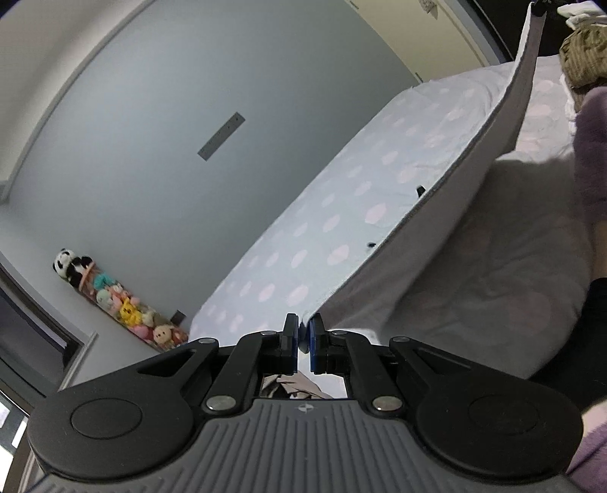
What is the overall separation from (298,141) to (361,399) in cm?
205.5

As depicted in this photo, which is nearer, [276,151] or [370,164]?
[370,164]

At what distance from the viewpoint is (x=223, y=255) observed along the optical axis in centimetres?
204.0

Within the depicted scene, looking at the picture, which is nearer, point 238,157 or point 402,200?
point 402,200

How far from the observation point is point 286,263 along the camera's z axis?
0.900 meters

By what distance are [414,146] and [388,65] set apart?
1686mm

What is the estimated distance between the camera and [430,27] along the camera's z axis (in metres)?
1.342

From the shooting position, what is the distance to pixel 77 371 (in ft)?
3.770

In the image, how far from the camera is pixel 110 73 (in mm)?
1408

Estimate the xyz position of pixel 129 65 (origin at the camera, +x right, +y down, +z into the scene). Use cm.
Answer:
(-129.7, -137.7, 143.9)

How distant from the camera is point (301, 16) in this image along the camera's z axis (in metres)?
1.635

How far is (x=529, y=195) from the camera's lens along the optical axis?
0.362 m

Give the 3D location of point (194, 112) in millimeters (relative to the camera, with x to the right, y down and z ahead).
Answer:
(-782, -981, 1712)

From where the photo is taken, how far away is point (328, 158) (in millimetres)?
2013

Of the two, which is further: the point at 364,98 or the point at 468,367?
the point at 364,98

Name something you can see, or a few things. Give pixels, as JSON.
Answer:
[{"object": "purple fleece sleeve", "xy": [592, 152]}, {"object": "light grey garment", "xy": [425, 224]}]

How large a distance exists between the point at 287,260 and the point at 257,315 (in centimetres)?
20.4

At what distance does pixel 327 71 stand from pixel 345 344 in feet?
7.320
